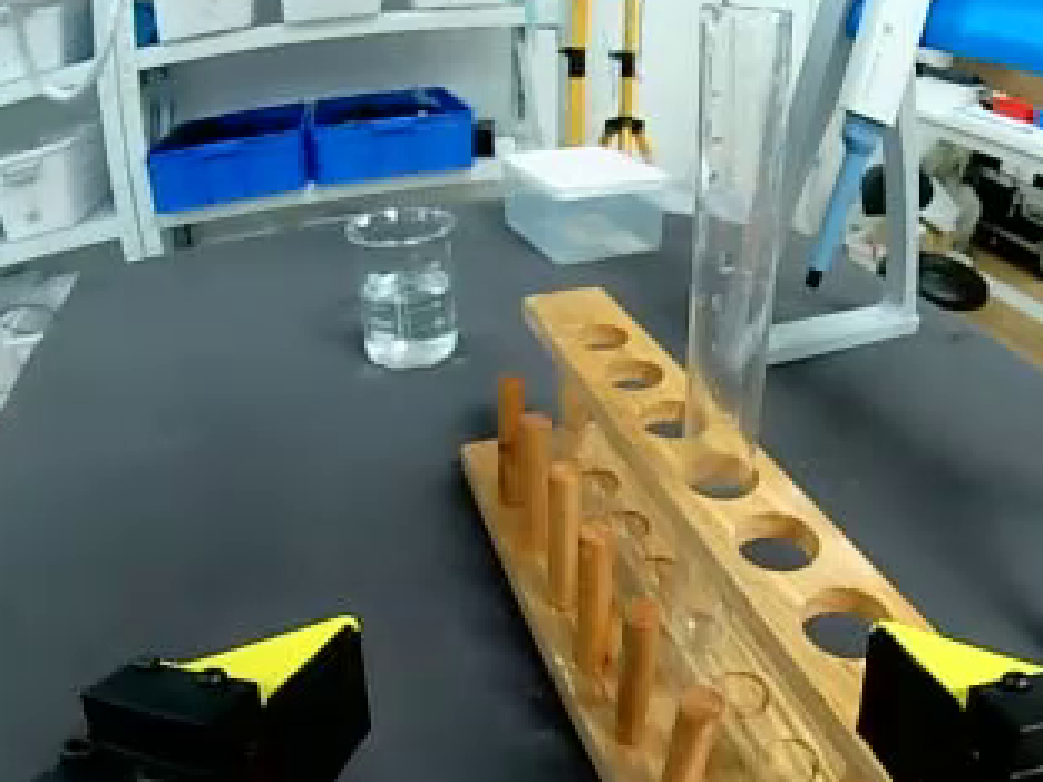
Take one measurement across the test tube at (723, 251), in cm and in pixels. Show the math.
Physical span ≈ 2.0 cm
Endpoints: (694, 250), (777, 253)
Span in the image = √((777 − 694)² + (253 − 250)²) = 83 px
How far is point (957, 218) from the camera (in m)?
2.62
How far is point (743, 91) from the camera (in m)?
0.14
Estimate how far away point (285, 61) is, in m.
1.90
